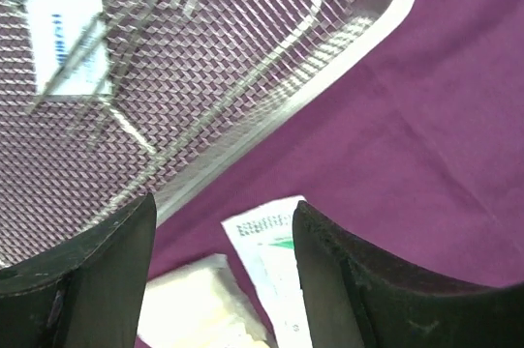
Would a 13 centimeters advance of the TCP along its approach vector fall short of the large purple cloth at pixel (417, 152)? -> no
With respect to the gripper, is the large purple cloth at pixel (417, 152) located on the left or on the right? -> right
